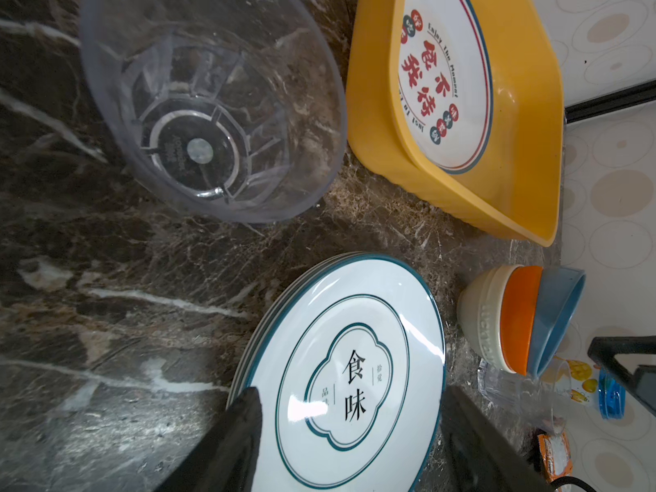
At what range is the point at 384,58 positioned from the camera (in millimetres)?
163

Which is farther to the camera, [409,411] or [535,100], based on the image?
[535,100]

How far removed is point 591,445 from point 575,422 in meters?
0.043

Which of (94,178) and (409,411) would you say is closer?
(94,178)

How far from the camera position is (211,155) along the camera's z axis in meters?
0.173

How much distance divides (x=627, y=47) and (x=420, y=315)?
2.329 ft

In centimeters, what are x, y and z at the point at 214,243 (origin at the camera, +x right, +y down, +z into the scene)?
(-6.9, -0.1, 17.5)

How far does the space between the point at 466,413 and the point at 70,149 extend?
0.193m

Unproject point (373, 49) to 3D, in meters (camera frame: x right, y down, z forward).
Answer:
(0.031, -0.120, 0.179)

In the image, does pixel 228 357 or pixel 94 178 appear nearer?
pixel 94 178

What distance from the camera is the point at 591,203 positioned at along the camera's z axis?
2.030 feet

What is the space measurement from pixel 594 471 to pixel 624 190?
58.3 centimetres

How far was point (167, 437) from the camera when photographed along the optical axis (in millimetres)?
161

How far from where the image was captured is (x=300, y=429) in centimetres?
18.6

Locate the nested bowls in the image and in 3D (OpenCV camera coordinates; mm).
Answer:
(518, 317), at (188, 65, 255)

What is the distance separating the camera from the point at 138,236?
0.154 metres

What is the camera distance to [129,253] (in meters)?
0.152

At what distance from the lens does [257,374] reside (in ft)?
0.504
